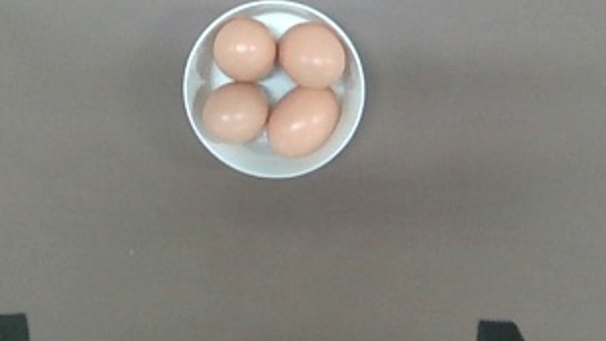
For my lab report, what is the width of the bowl at column 254, row 158 (centimeters)? Leave out the unit. 12
How wide is the orange-brown egg at column 246, row 44 from the gripper's point of view (centimeters)? Leave out the unit. 4
What's the depth to the bowl at column 254, row 158 (centimeters)? Leave out the unit. 52
